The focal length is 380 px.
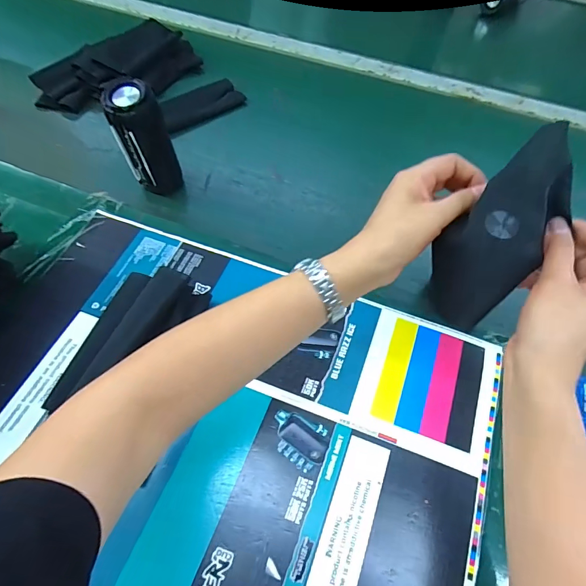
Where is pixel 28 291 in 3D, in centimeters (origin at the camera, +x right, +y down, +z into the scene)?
(-29.9, -0.1, 43.8)

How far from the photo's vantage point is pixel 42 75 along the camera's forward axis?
2.147 feet

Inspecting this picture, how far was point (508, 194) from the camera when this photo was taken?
0.298 m

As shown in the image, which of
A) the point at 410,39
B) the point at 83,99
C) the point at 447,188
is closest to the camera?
the point at 447,188

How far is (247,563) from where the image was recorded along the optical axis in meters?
0.329

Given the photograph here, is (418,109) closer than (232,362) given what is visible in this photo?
No

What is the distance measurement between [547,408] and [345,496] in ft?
0.647

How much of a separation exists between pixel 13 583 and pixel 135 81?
1.592 feet

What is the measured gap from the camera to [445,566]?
13.02 inches

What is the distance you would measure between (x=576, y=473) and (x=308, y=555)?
8.87 inches

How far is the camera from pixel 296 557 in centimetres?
33.2

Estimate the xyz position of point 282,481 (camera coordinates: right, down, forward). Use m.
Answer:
(-0.011, 0.184, 0.367)

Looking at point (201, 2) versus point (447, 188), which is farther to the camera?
point (201, 2)

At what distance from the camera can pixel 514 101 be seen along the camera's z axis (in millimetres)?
716

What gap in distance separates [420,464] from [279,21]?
1.285 m

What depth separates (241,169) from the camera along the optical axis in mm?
599

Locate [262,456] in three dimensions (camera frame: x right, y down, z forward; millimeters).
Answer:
(-31, 165, 380)

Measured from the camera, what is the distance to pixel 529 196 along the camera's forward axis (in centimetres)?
29.4

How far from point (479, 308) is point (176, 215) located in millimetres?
415

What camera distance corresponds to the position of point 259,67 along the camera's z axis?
28.87 inches

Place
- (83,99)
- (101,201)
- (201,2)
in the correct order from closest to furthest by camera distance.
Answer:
(101,201) < (83,99) < (201,2)

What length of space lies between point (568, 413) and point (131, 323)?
0.384 meters

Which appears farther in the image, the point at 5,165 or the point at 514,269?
the point at 5,165
